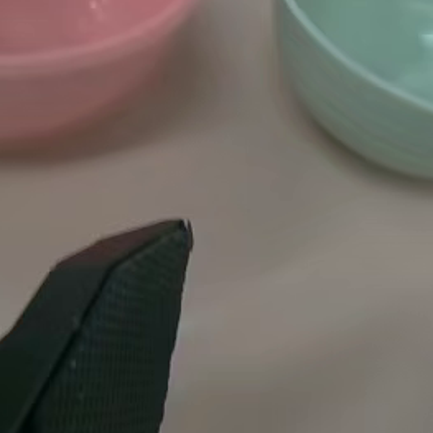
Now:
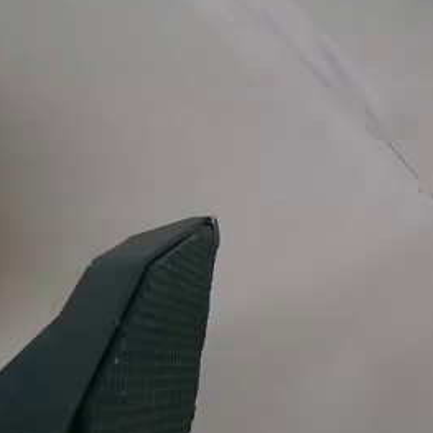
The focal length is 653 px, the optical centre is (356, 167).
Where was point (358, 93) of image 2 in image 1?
out of view
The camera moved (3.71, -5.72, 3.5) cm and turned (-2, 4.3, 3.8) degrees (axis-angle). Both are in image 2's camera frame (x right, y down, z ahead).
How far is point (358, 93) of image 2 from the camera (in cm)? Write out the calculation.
Same point in image 1: out of view, so can't triangulate
Depth ≈ 32.8 cm
